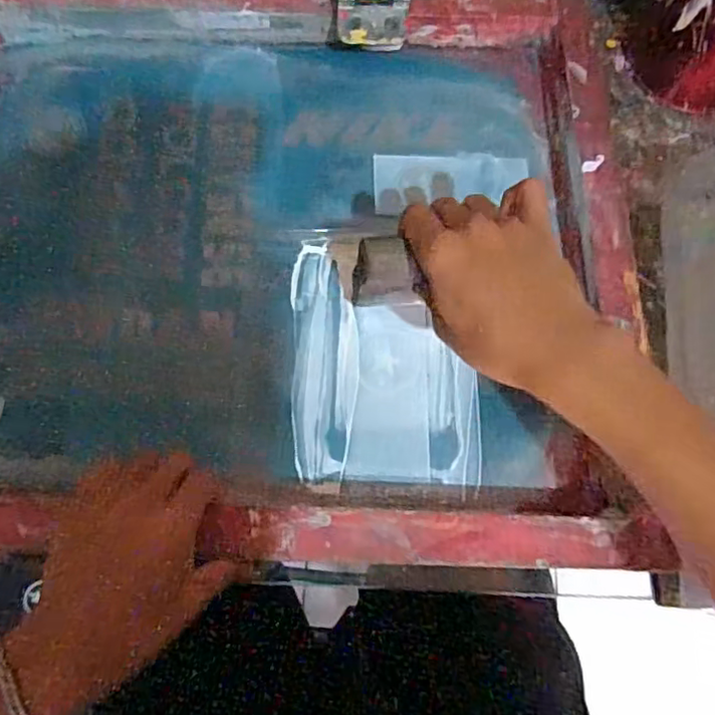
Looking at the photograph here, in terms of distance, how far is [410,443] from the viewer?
449 mm

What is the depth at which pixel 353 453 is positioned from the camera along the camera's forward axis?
44.4cm

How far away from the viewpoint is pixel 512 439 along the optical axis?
45.3 centimetres

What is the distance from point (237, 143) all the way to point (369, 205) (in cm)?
12.5

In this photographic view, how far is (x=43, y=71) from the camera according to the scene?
0.499 meters

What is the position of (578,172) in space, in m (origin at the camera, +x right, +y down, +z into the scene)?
(0.169, -0.144, 0.479)

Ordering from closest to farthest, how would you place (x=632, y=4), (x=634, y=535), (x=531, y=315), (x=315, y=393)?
(x=531, y=315), (x=634, y=535), (x=315, y=393), (x=632, y=4)

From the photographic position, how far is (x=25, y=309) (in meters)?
0.449

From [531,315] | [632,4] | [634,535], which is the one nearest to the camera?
[531,315]

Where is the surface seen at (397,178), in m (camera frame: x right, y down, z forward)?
(0.032, -0.149, 0.500)

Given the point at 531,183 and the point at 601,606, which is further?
the point at 601,606

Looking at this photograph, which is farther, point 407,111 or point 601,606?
point 601,606

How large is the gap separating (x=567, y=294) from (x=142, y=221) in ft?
1.072

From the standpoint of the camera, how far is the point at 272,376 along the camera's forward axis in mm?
455

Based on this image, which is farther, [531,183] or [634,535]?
[634,535]

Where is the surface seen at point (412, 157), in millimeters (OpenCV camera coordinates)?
(45, -169, 509)

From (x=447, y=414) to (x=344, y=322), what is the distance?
99 millimetres

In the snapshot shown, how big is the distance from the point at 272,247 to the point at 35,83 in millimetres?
260

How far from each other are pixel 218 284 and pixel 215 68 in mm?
206

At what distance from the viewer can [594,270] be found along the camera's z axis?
0.459 meters

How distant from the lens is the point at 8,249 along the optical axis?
45.6 centimetres

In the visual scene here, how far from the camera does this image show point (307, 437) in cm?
44.5

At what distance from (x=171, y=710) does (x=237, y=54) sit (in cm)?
51.5
